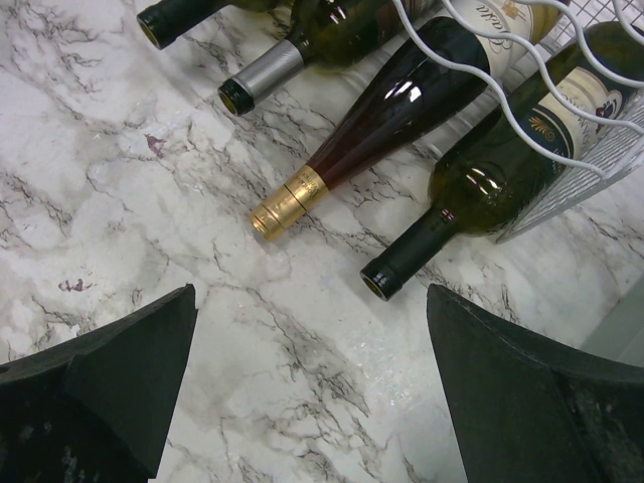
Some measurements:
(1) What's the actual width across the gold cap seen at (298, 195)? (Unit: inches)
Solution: 1 inch.
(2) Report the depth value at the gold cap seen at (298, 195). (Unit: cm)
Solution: 30 centimetres.
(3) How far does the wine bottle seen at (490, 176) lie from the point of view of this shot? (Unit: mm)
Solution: 280 millimetres.
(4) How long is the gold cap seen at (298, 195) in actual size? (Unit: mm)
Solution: 63 millimetres.
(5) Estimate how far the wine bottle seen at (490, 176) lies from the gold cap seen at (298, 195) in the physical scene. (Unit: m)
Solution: 0.14 metres.
